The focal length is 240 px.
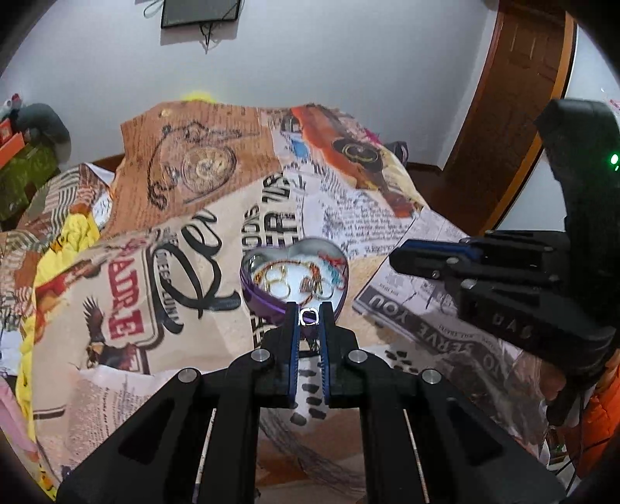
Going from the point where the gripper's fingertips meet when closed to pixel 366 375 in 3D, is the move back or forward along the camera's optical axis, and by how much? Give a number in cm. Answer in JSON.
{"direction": "back", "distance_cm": 6.1}

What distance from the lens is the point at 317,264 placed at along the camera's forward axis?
0.23 m

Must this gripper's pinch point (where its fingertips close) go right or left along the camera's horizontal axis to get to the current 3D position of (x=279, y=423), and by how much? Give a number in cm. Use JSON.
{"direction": "left", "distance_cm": 2.1}

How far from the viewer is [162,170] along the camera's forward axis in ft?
1.38

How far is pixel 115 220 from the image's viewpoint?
38.7 centimetres

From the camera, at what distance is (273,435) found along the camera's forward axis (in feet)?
0.39

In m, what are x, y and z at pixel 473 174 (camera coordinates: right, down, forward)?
(1.387, -0.638, 1.604)

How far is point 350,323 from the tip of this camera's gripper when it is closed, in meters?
0.10

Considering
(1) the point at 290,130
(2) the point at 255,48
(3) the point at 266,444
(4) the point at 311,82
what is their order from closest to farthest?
(3) the point at 266,444 → (1) the point at 290,130 → (2) the point at 255,48 → (4) the point at 311,82

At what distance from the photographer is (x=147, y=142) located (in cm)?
41.8

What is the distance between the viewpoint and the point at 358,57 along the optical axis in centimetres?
109.8

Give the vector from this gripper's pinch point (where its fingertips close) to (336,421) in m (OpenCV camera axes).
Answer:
(0.018, 0.083, 0.001)

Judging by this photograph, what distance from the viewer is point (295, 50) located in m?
0.99

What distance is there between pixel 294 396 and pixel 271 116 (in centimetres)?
80.6

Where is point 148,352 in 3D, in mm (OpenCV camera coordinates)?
(-145, 93, 162)

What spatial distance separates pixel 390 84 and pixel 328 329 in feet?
5.80

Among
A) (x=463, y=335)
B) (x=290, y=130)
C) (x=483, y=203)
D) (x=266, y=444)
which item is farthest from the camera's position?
(x=483, y=203)

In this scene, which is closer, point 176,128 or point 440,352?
point 440,352

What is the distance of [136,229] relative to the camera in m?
0.38

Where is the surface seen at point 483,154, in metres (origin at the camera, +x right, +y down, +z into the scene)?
(1.426, -0.784, 1.459)

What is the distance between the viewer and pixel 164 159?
424 millimetres

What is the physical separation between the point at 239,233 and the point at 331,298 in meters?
0.14

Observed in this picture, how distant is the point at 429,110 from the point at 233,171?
182.2 centimetres

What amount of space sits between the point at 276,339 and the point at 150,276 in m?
0.20

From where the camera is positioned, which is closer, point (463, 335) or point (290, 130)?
point (463, 335)

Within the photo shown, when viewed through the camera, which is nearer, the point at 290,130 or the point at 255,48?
the point at 290,130

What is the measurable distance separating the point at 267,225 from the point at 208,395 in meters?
0.24
